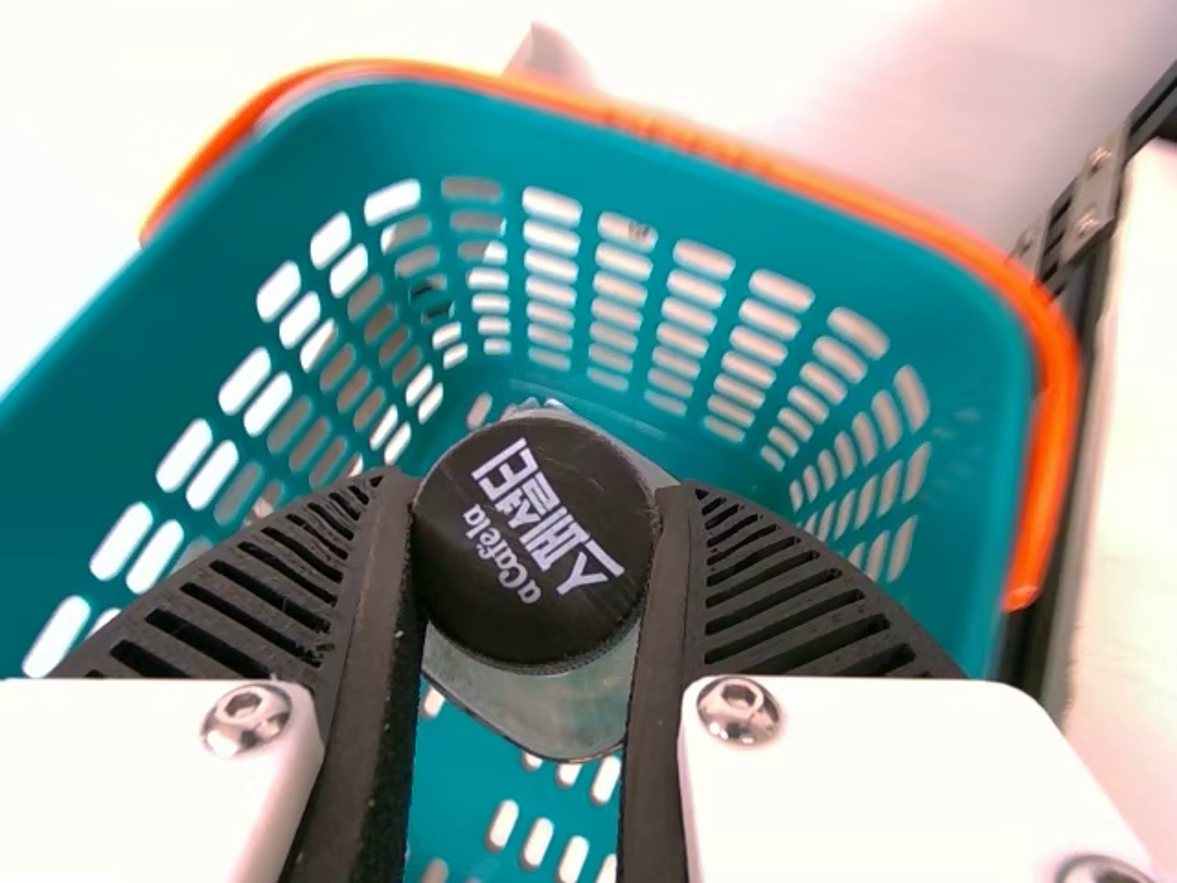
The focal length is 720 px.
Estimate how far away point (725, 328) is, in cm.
31.7
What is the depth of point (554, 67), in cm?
61.7
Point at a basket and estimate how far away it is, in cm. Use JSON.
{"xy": [423, 249], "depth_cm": 32.2}
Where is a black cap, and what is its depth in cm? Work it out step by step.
Location: (534, 514)
Opposite edges: (534, 416), (534, 668)
Span in pixels = 668 - 416 = 252 px
Actual span: about 3.8 cm
Distance = focal length * actual span / span in pixels = 720 * 3.8 / 252 = 10.9 cm
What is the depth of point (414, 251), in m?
0.32
